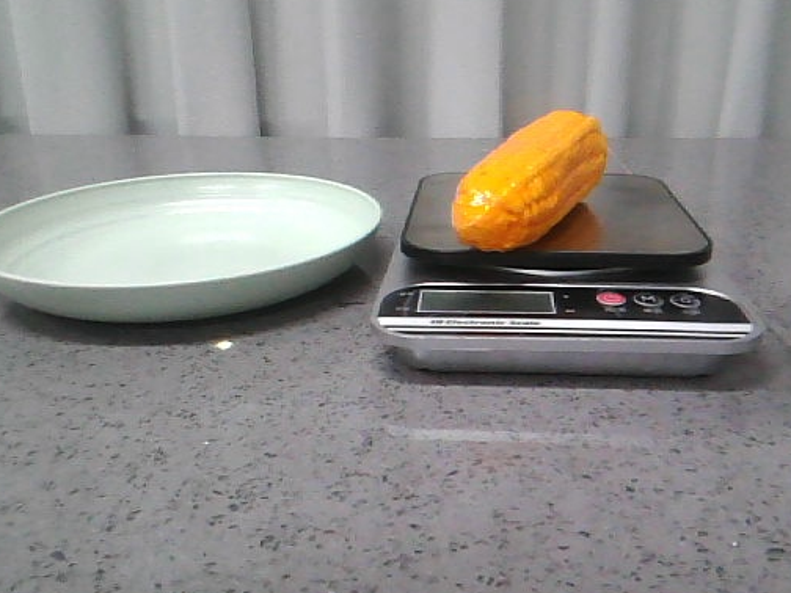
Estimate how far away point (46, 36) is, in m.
0.73
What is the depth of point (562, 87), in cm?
80.9
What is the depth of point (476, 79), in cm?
74.0
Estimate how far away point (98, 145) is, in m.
0.78
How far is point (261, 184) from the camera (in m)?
0.48
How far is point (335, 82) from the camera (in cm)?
74.8
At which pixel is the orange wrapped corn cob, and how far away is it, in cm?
(529, 178), 31.0 cm
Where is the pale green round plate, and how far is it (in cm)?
(83, 251), 42.5 cm
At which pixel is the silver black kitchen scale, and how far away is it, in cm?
(557, 262), 32.3 cm
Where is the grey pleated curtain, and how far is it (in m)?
(44, 52), 0.734 m
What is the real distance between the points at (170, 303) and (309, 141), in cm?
53.8
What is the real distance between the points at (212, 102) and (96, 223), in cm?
34.5
